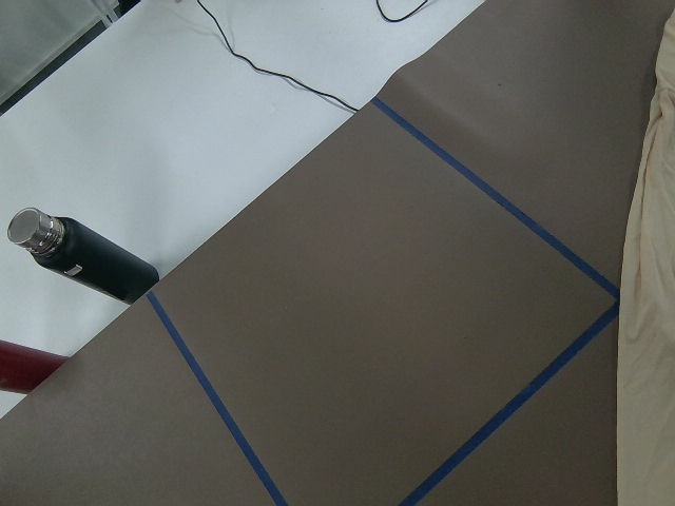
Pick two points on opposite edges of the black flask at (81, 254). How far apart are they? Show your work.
Actual span ≈ 6.6 cm
Edges: (70, 277), (93, 232)
Apparent span = √((93 − 70)² + (277 − 232)²) = 51 px
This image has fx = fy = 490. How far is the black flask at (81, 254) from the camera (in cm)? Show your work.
Depth = focal length × actual span / apparent span = 490 × 6.6 / 51 = 63.4 cm
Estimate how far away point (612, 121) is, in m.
0.575
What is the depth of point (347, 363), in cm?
54.9
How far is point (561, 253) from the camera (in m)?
0.533
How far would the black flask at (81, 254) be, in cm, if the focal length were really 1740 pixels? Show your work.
Depth = focal length × actual span / apparent span = 1740 × 6.6 / 51 = 225.2 cm
